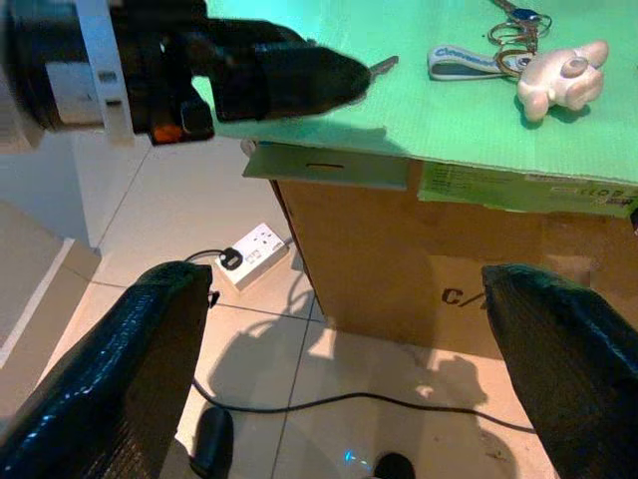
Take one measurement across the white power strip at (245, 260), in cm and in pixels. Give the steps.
Real span ≈ 13.4 cm
Edge pixels: (226, 277), (276, 235)
Span in pixels = √((276 − 226)² + (277 − 235)²) = 65 px
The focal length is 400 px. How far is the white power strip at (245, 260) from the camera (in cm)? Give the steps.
Depth = focal length × real span / span in pixels = 400 × 13.4 / 65 = 82.5 cm
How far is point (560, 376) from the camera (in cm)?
7.1
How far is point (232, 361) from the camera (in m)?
0.760
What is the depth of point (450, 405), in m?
0.666
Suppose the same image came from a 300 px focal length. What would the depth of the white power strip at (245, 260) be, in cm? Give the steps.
Depth = focal length × real span / span in pixels = 300 × 13.4 / 65 = 61.8 cm
